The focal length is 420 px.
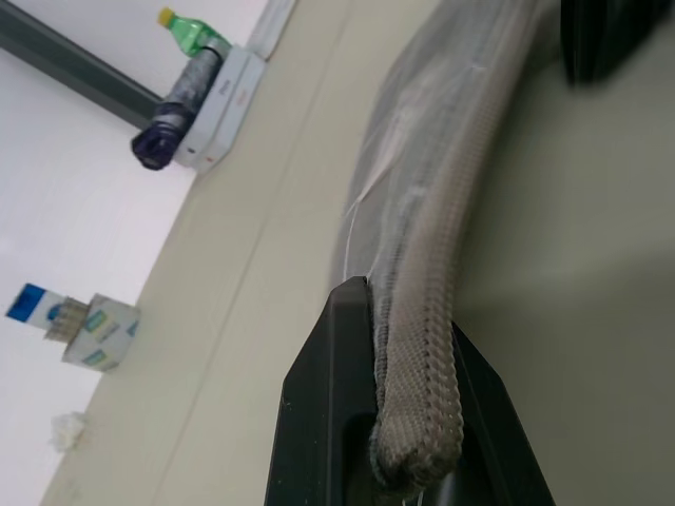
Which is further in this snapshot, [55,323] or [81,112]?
[81,112]

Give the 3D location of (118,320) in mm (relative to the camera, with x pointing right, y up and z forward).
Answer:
(-286, -86, 547)

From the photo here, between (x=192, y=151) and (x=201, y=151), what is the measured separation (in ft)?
0.051

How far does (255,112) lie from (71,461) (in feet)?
1.671

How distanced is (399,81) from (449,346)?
161 millimetres

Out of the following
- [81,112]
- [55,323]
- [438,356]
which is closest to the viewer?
[438,356]

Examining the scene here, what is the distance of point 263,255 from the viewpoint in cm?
32.5

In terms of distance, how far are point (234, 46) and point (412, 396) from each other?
2.271ft

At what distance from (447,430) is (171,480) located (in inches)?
11.33

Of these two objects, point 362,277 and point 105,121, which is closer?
point 362,277

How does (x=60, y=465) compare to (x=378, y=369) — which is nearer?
(x=378, y=369)

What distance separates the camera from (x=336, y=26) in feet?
1.447

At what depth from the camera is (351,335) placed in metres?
0.068

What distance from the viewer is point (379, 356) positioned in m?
0.065

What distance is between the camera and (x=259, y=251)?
0.336 m

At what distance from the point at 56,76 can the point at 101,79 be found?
0.247 feet

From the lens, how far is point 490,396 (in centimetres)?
6.3

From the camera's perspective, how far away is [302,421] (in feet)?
0.196

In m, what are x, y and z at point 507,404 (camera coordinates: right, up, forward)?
(0.026, -0.022, 0.063)

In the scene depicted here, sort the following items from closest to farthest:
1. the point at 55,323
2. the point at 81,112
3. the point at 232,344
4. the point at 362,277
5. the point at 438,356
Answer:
the point at 438,356 < the point at 362,277 < the point at 232,344 < the point at 55,323 < the point at 81,112

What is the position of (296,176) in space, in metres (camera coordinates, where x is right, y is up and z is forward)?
(-0.033, 0.064, 0.343)

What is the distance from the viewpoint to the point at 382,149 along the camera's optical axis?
153 mm

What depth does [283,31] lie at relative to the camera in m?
0.685
